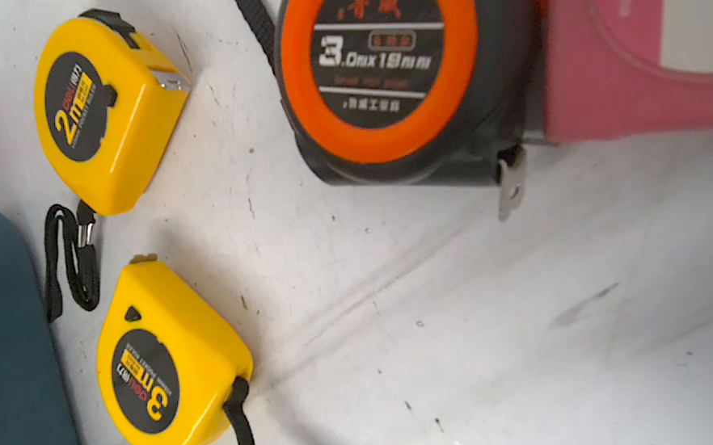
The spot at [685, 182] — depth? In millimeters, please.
124 mm
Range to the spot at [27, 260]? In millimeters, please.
247 mm
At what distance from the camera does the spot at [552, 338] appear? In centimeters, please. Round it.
14 cm
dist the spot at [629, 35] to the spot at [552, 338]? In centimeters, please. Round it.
7 cm
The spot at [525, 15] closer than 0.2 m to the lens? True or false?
true
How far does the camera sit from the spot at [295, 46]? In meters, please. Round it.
0.12 m
